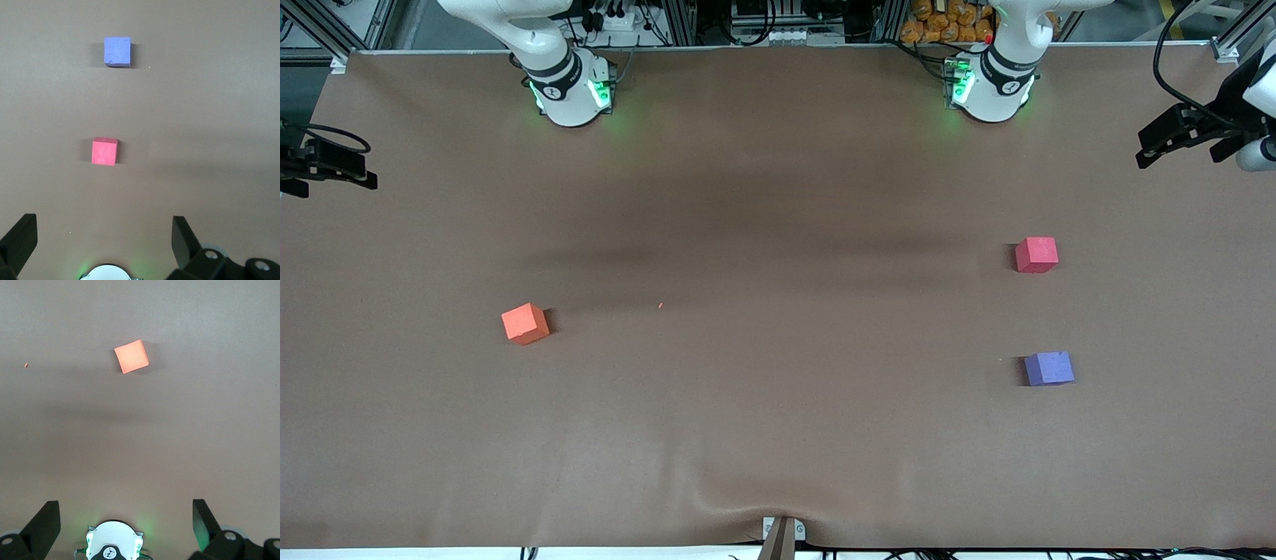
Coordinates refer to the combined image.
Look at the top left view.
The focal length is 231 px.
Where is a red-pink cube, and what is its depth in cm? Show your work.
Position in the image: (104, 151)
Edges: (92, 150), (117, 152)
Apparent size = √((117 − 92)² + (152 − 150)²) = 25 px
True size ≈ 6.3 cm
Depth = focal length × true size / apparent size = 231 × 6.3 / 25 = 58.2 cm
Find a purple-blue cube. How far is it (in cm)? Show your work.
Position in the image: (117, 52)
Edges: (104, 52), (131, 52)
Apparent size = 131 − 104 = 27 px
True size ≈ 6.4 cm
Depth = focal length × true size / apparent size = 231 × 6.4 / 27 = 54.8 cm
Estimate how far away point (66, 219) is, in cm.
69.1
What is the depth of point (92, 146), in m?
0.64
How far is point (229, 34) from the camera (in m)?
0.57
